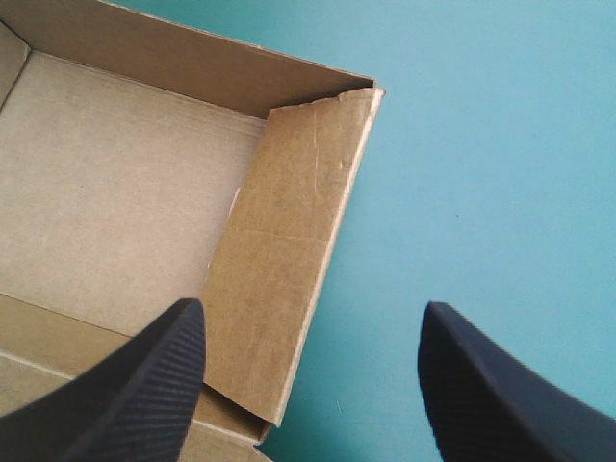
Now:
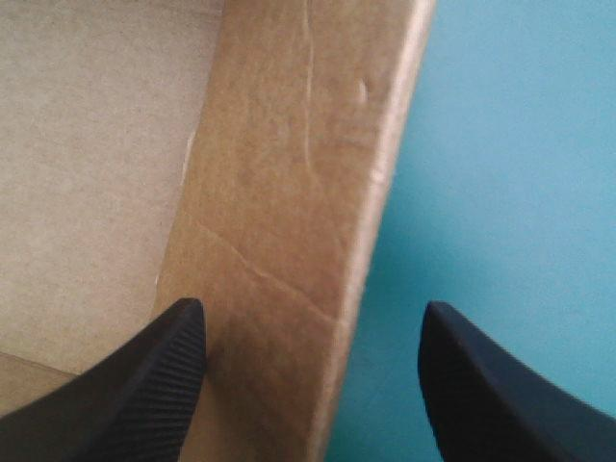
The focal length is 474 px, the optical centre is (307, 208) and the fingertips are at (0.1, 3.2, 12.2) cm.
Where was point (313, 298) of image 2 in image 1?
[318, 237]
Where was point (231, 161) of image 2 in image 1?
[269, 197]
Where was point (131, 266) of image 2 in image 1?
[184, 268]
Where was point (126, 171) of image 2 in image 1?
[189, 213]
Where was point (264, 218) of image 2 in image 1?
[291, 216]
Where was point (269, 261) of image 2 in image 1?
[294, 231]
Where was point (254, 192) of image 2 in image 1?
[285, 208]
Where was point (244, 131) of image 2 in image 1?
[278, 184]
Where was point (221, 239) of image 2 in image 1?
[262, 232]
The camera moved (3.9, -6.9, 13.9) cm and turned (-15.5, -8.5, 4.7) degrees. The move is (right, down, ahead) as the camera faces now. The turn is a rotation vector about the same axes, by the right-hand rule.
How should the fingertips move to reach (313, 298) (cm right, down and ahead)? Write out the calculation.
Same point in image 1: (318, 237)
Lens distortion: small
Without the rotation = (318, 237) rotated by (15.5, 8.5, -4.7) degrees = (387, 103)
Shift in y = 103 - 298 = -195 px
Pixels from centre = 103 - 208 = -105 px
Depth = (focal length * move down - pixels from centre * move ahead) / shift = (474 * (-6.9) - (-105) * 13.9) / (-195) = (-3270.6 - (-1459.5)) / (-195) = -1811.1 / (-195) = 9.3 cm
Right of the camera = (x - centre x) * depth / focal length = (313 - 307) * 9.3 / 474 = 0.1 cm
Down from the camera = (y - centre y) * depth / focal length = (298 - 208) * 9.3 / 474 = 1.8 cm
Offset = (right, down, depth) - fingertips = (0.1, 1.8, 9.3) - (0.1, 3.2, 12.2) = (0.0, -1.4, -2.9) cm
Would closing now pinch that exact spot? no
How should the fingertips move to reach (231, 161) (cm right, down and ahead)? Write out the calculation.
Same point in image 1: (269, 197)
Lens distortion: small
Without the rotation = (269, 197) rotated by (15.5, 8.5, -4.7) degrees = (333, 65)
Shift in x = 333 - 231 = 102 px
Pixels from centre = 333 - 307 = 26 px
Depth = (focal length * move right - pixels from centre * move ahead) / shift = (474 * 3.9 - 26 * 13.9) / 102 = (1848.6 - 361.4) / 102 = 1487.2 / 102 = 14.6 cm
Right of the camera = (x - centre x) * depth / focal length = (231 - 307) * 14.6 / 474 = -2.3 cm
Down from the camera = (y - centre y) * depth / focal length = (161 - 208) * 14.6 / 474 = -1.4 cm
Offset = (right, down, depth) - fingertips = (-2.3, -1.4, 14.6) - (0.1, 3.2, 12.2) = (-2.4, -4.6, 2.4) cm
Would closing now pinch that exact spot? no
